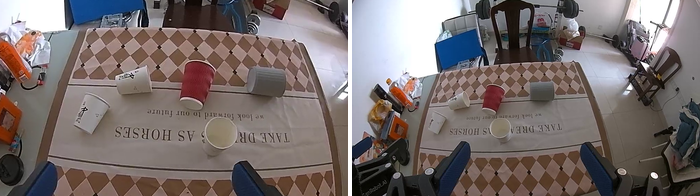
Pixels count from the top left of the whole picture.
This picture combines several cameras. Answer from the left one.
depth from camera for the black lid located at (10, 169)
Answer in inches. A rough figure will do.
19 in
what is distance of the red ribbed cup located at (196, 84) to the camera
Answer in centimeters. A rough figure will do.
53 cm
